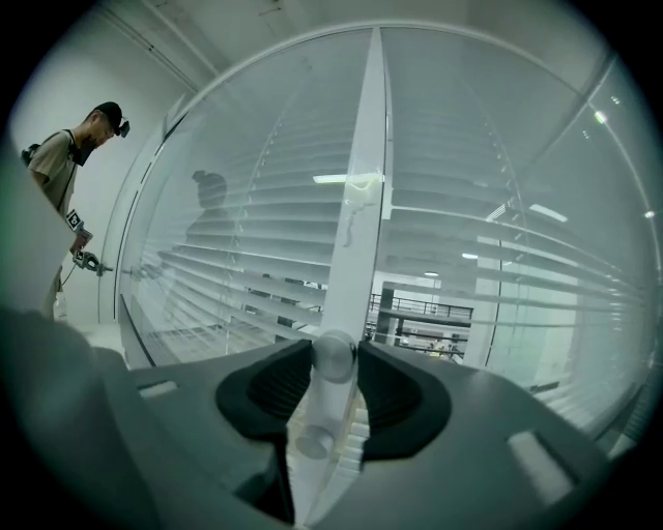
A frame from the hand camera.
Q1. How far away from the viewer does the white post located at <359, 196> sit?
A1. Approximately 12.6cm.

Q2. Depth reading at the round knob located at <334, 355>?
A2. About 10.6cm.

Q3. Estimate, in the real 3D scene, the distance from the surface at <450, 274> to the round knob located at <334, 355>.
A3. They're about 12.4cm apart.

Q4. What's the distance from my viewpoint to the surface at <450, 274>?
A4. Close to 12.5cm.

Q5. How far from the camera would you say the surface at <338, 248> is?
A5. Estimated at 12.3cm.

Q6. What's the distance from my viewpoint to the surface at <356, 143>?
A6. That's 13.6cm.

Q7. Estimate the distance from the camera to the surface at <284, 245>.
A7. The depth is 17.3cm.

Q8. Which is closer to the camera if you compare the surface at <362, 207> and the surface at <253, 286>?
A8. That's the surface at <362, 207>.

